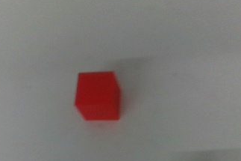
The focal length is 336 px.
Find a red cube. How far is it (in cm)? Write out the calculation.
Location: (97, 96)
Edges: (97, 72), (97, 120)
Size in pixels = 120 - 72 = 48 px
Real size ≈ 6.7 cm
Distance from the camera = focal length * real size / size in pixels = 336 * 6.7 / 48 = 46.9 cm
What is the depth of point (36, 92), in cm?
52.4
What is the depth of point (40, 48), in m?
0.559
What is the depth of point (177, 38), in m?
0.495
